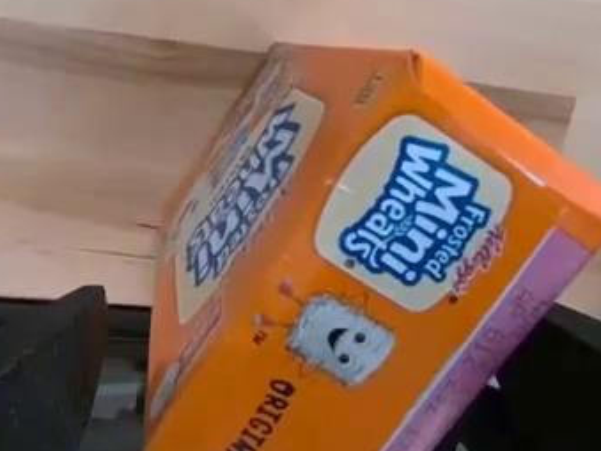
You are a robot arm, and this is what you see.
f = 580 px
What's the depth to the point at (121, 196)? 7.7 inches
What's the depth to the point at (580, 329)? 3.5 inches
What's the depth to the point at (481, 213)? 3.2 inches
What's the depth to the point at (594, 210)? 3.3 inches
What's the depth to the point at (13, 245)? 7.6 inches
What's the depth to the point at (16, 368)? 2.7 inches
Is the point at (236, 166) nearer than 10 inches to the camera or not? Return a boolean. True
